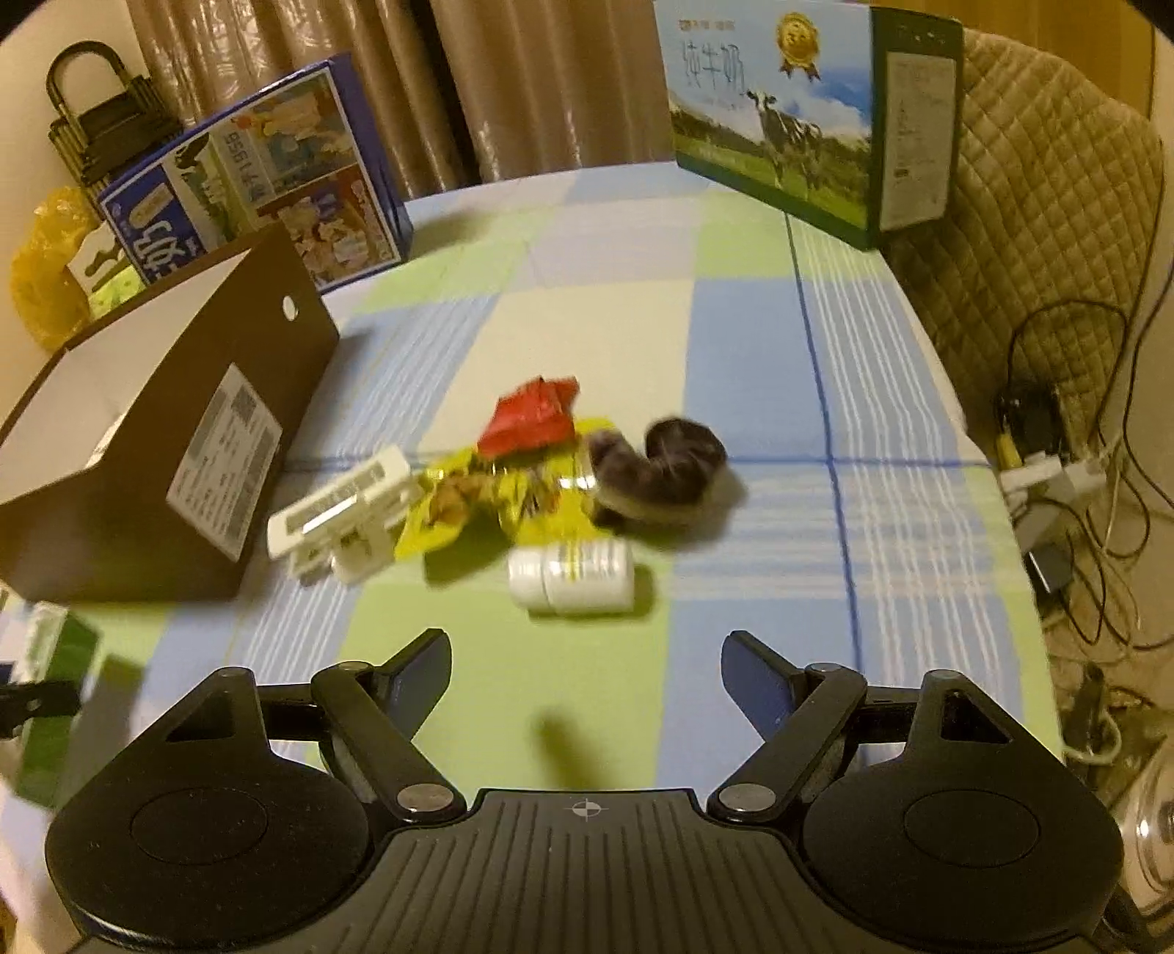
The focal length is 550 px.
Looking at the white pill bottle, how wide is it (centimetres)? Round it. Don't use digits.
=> three centimetres
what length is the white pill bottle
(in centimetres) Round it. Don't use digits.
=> five centimetres
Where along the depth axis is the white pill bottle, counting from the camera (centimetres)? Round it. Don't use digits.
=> twenty-one centimetres
